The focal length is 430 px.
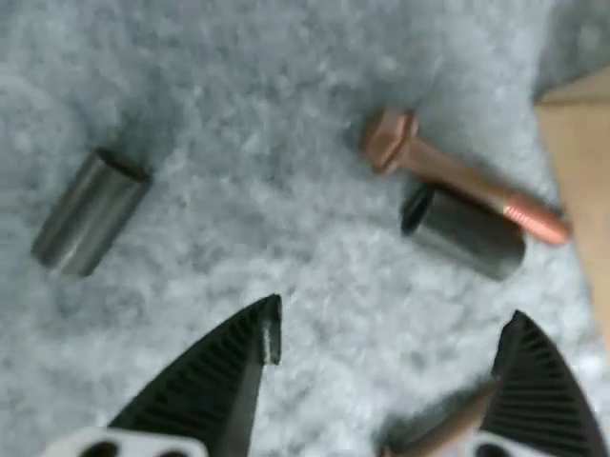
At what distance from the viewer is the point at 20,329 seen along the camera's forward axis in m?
0.137

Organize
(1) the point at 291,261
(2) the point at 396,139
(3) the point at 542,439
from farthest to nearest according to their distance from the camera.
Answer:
(1) the point at 291,261 → (2) the point at 396,139 → (3) the point at 542,439

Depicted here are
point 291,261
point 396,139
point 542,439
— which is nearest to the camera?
point 542,439

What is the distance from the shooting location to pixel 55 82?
122mm

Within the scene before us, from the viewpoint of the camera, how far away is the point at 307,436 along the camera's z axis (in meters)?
0.153

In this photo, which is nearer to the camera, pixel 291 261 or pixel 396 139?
pixel 396 139

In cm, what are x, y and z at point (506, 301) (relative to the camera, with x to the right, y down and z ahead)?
(6.5, 2.5, 14.8)

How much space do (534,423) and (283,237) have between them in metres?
0.083

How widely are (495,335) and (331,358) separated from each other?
0.190 feet

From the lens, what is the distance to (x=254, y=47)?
0.408ft

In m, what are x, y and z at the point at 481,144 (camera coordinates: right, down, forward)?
(0.052, -0.027, 0.135)

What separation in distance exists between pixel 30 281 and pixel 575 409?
0.490 ft

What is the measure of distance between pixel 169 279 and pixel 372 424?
0.287 feet

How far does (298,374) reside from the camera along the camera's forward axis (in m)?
0.148

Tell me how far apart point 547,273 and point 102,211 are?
0.142 metres

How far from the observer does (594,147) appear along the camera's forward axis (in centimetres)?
11.3

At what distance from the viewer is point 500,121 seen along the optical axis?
134 millimetres

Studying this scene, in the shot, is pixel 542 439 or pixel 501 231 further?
pixel 501 231

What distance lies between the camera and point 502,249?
0.129 metres

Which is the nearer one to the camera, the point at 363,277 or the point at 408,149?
the point at 408,149

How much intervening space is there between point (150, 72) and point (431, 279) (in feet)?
0.354

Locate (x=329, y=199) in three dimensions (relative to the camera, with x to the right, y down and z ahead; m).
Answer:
(0.004, -0.009, 0.135)

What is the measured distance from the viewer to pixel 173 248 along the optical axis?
135mm
